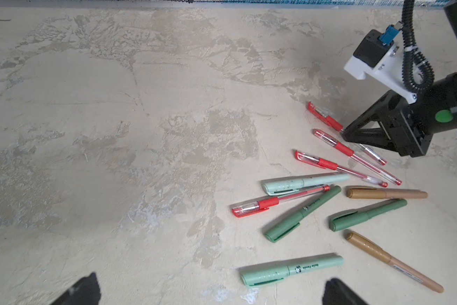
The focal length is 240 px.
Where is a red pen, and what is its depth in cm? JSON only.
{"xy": [308, 159], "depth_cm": 35.3}
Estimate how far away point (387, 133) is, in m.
0.311
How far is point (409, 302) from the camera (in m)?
0.302
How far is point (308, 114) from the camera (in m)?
0.394
